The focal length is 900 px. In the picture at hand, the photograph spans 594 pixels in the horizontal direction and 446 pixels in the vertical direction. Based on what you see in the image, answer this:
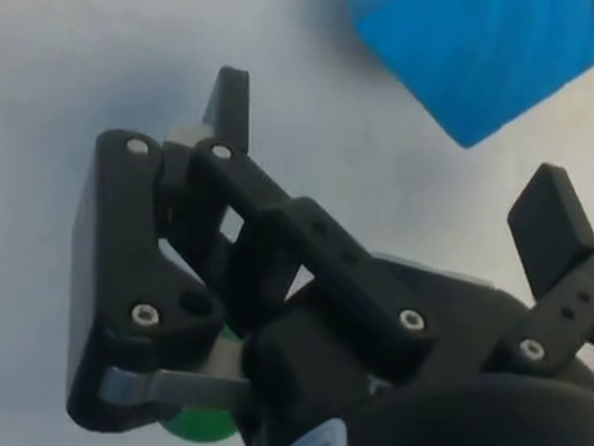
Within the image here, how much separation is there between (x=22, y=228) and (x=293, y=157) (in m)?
0.099

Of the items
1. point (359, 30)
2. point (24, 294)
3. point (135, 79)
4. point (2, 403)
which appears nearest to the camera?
point (359, 30)

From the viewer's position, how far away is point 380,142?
299 millimetres

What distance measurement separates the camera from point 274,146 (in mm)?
298

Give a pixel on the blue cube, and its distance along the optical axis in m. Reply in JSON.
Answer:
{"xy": [483, 14], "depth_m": 0.215}

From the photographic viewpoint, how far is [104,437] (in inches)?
15.27

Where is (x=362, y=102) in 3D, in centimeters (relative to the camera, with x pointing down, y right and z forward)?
(-3.8, 2.1, 28.9)

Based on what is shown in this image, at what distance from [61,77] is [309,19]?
0.078m

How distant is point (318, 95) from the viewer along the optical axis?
28.7 cm

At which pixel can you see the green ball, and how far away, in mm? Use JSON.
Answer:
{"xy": [200, 420], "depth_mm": 320}

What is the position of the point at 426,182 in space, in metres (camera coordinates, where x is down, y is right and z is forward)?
(-0.014, 0.044, 0.310)

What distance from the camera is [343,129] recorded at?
29.5cm

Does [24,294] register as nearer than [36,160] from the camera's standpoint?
No

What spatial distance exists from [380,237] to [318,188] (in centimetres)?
3.2

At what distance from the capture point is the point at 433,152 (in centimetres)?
30.2

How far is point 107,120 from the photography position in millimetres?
289

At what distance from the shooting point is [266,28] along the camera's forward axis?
0.893 ft

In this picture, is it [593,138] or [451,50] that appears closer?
[451,50]

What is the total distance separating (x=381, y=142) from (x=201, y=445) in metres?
0.172
